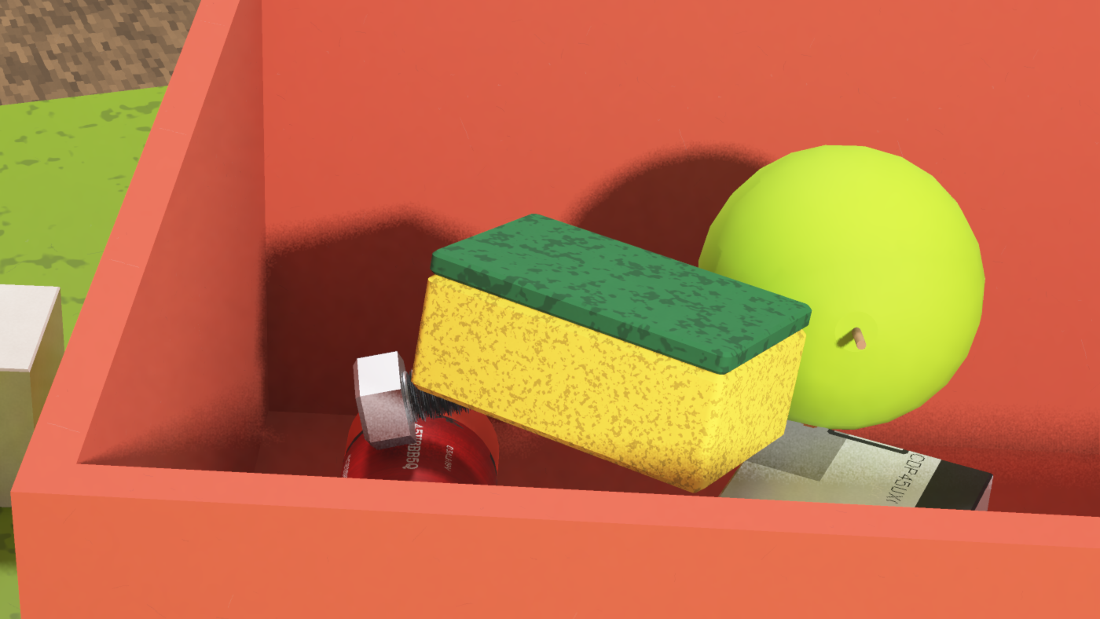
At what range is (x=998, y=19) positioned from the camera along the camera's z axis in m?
0.713

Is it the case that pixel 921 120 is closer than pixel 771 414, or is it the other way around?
pixel 771 414

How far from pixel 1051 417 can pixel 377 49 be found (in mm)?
255

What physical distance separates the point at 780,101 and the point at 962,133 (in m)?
0.058

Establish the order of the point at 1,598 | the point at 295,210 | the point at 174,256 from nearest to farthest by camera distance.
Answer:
1. the point at 174,256
2. the point at 1,598
3. the point at 295,210

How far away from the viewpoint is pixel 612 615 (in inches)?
18.42

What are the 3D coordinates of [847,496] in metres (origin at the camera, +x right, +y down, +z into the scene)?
(0.078, 0.049, 0.622)

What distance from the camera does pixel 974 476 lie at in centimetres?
63.3

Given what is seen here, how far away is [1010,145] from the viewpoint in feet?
2.409

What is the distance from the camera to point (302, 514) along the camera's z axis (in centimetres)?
45.7

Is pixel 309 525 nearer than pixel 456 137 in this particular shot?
Yes

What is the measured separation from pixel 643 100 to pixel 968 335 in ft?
0.470

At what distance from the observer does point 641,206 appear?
0.748m

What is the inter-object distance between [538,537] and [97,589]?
0.290 ft

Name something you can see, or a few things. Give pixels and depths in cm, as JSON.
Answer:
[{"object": "sponge", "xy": [610, 349], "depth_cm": 58.6}]

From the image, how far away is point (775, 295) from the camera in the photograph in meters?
0.620

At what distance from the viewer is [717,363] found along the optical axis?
573 millimetres

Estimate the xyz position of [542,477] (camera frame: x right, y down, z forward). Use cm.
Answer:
(-0.2, 5.4, 76.4)
